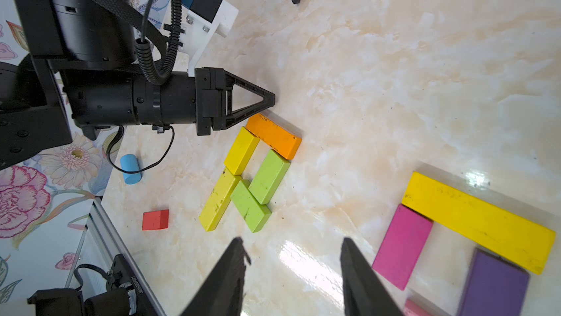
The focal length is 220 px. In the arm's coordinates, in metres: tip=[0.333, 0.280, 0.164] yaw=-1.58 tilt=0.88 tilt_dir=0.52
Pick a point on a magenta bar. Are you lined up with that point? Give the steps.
Magenta bar: at (402, 246)
Spot straight below the gripper: (378, 220)
Offset right in the picture ≈ 0.022 m
Offset up in the picture ≈ -0.017 m
Picture right, in the arm's axes = (cos(yaw), sin(yaw)) = (cos(-1.58), sin(-1.58)) = (-0.009, -1.000)
Picture up, in the arm's axes = (-sin(yaw), cos(yaw)) = (1.000, -0.009)
Move = offset right × picture right + offset up × picture up = 0.022 × (-0.009, -1.000) + (-0.017) × (1.000, -0.009) = (-0.017, -0.022) m
Target = tip + move = (0.333, 0.280) + (-0.017, -0.022) = (0.316, 0.258) m
Length of the move = √((-0.017)² + (-0.022)²) = 0.028 m
Lined up (within 0.02 m)? 0.028 ≥ 0.02, so no
